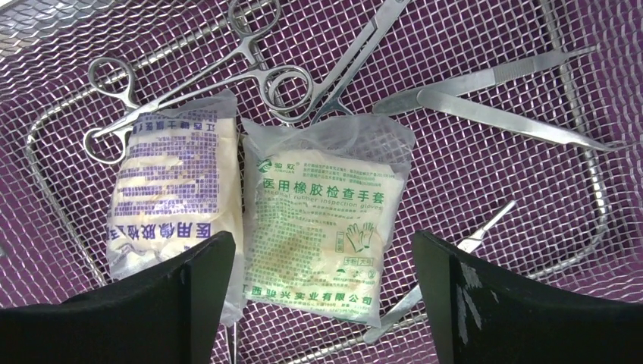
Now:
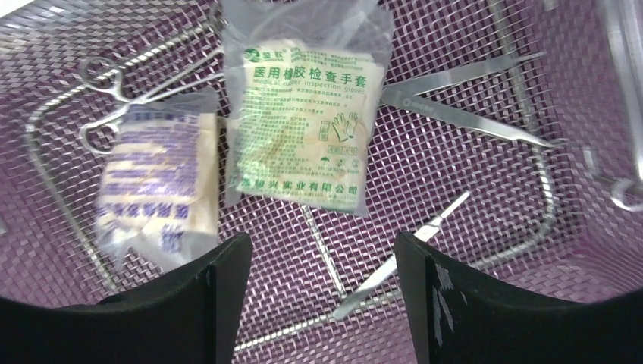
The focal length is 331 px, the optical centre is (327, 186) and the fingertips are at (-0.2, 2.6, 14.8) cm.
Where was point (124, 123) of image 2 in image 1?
[134, 134]
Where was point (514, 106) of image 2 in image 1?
[564, 106]
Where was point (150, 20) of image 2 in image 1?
[163, 19]
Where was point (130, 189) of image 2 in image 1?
[145, 208]
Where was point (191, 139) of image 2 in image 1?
[209, 148]
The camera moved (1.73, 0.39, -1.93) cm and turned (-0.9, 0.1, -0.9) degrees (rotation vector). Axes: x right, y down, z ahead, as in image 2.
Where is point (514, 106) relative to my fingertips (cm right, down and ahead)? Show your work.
Match in image 1: (564, 106)
Lens distortion: small
Corrected for the turn = (564, 106) rotated by (0.9, -0.1, 0.9) degrees = (565, 104)
Disparity in x = 565 - 514 = 51 px
Pixels from centre = 565 - 327 = 238 px
Depth = (focal length * move right - pixels from centre * move ahead) / disparity = (331 * 1.73 - 238 * (-1.93)) / 51 = (572.63 - (-459.34)) / 51 = 1031.97 / 51 = 20.2 cm
Right of the camera = (x - centre x) * depth / focal length = (514 - 327) * 20.2 / 331 = 11.4 cm
Down from the camera = (y - centre y) * depth / focal length = (106 - 186) * 20.2 / 331 = -4.9 cm
Offset = (right, down, depth) - fingertips = (11.4, -4.9, 20.2) - (-0.2, 2.6, 14.8) = (11.6, -7.5, 5.4) cm
Between the fingers? no
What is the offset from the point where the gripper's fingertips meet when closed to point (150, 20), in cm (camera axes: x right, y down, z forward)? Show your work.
Match in image 1: (163, 19)
Lens distortion: small
Corrected for the turn = (163, 19) rotated by (0.9, -0.1, 0.9) degrees = (164, 10)
Disparity in x = 164 - 150 = 14 px
Pixels from centre = 164 - 327 = -163 px
Depth = (focal length * move right - pixels from centre * move ahead) / disparity = (331 * 1.73 - (-163) * (-1.93)) / 14 = (572.63 - 314.59) / 14 = 258.04 / 14 = 18.4 cm
Right of the camera ≈ -10.0 cm
Down from the camera ≈ -9.4 cm
Offset = (right, down, depth) - fingertips = (-10.0, -9.4, 18.4) - (-0.2, 2.6, 14.8) = (-9.8, -12.0, 3.6) cm
Between the fingers? no
